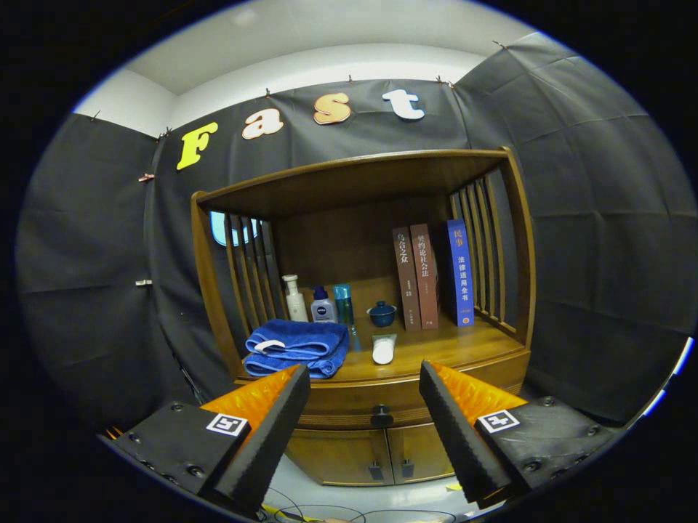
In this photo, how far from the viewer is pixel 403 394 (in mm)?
314

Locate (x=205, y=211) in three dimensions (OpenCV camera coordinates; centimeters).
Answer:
(-26.8, -10.8, 37.6)

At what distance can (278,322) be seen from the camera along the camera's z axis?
0.48 m

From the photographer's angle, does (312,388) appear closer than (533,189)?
Yes

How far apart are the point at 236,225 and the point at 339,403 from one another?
1.540 ft

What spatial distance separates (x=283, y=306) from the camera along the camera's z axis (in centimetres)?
61.6

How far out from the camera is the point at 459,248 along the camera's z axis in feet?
1.56

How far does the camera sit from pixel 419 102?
1030mm

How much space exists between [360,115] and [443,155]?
3.280 ft

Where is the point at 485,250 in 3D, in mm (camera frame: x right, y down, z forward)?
(300, -32, 465)

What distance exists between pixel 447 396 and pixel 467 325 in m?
0.46

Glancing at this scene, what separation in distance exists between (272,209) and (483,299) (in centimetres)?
56.7

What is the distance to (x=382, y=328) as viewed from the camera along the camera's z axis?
564mm

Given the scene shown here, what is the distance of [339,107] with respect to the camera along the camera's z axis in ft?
3.41

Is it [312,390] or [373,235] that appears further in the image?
[373,235]

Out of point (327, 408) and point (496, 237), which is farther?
point (496, 237)

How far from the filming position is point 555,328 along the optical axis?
65.7cm
